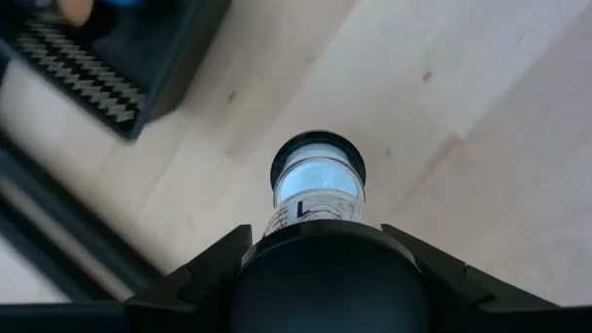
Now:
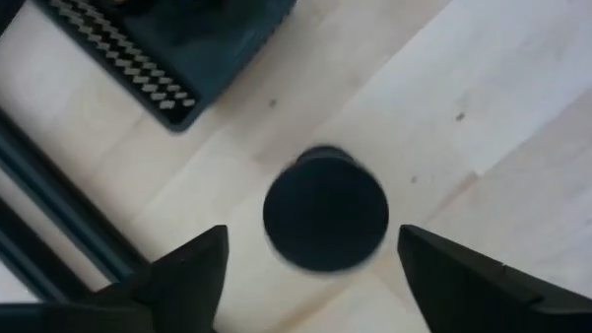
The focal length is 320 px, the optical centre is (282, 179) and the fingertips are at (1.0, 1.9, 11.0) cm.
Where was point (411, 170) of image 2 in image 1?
[385, 144]
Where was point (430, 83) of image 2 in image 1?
[387, 45]
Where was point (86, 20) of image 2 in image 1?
[50, 50]
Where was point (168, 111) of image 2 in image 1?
[125, 123]
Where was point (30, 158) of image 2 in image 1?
[40, 180]
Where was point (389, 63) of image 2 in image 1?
[340, 32]
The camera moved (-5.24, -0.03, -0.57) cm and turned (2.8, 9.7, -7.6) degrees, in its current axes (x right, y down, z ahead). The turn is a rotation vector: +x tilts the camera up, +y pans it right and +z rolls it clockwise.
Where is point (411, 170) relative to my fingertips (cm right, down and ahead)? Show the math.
Same point in image 1: (385, 144)
Lens distortion: small
Without the rotation = (385, 144) rotated by (-2.8, -9.7, 7.6) degrees = (330, 171)
Shift in x = 330 - 411 = -81 px
Pixels from centre = 330 - 282 = 48 px
Depth = (focal length * move right - pixels from centre * move ahead) / shift = (320 * (-5.24) - 48 * (-0.57)) / (-81) = (-1676.8 - (-27.36)) / (-81) = -1649.44 / (-81) = 20.4 cm
Right of the camera = (x - centre x) * depth / focal length = (411 - 282) * 20.4 / 320 = 8.2 cm
Down from the camera = (y - centre y) * depth / focal length = (170 - 179) * 20.4 / 320 = -0.6 cm
From the fingertips = (right, down, depth) - fingertips = (8.2, -0.6, 20.4) - (1.0, 1.9, 11.0) = (7.2, -2.5, 9.4) cm
Between the fingers? no
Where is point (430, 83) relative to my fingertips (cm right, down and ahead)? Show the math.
Same point in image 1: (387, 45)
Lens distortion: small
Without the rotation = (387, 45) rotated by (-2.8, -9.7, 7.6) degrees = (343, 79)
Shift in x = 343 - 430 = -87 px
Pixels from centre = 343 - 282 = 61 px
Depth = (focal length * move right - pixels from centre * move ahead) / shift = (320 * (-5.24) - 61 * (-0.57)) / (-87) = (-1676.8 - (-34.77)) / (-87) = -1642.03 / (-87) = 18.9 cm
Right of the camera = (x - centre x) * depth / focal length = (430 - 282) * 18.9 / 320 = 8.7 cm
Down from the camera = (y - centre y) * depth / focal length = (83 - 179) * 18.9 / 320 = -5.7 cm
From the fingertips = (right, down, depth) - fingertips = (8.7, -5.7, 18.9) - (1.0, 1.9, 11.0) = (7.7, -7.6, 7.9) cm
Between the fingers? no
